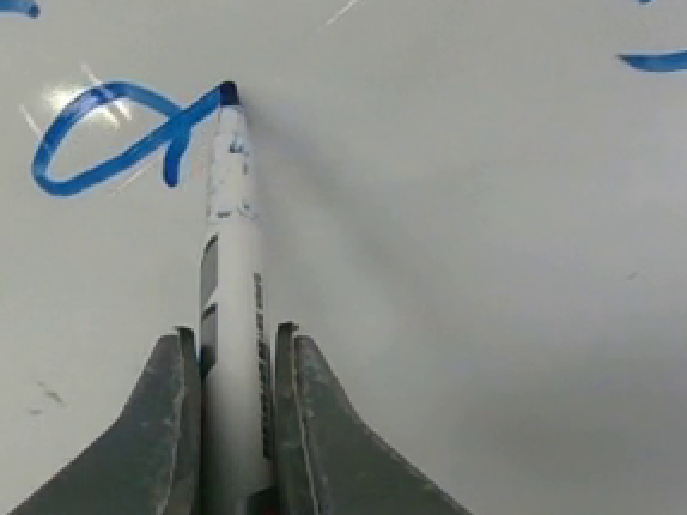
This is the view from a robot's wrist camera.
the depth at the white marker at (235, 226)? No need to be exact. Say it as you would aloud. Fifteen centimetres
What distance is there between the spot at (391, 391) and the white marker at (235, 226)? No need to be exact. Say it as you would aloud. Seven centimetres
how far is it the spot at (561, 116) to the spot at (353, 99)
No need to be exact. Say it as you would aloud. Three centimetres
